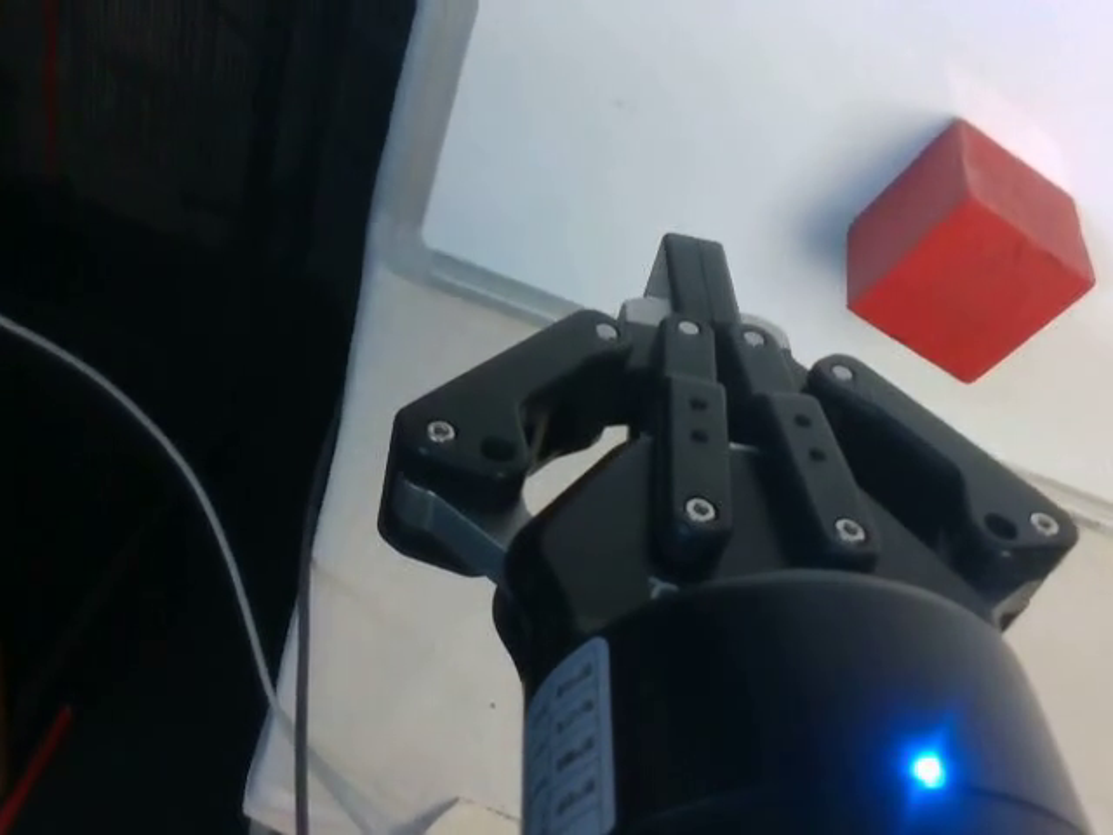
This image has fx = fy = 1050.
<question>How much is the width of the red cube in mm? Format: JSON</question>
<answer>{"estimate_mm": 71}</answer>
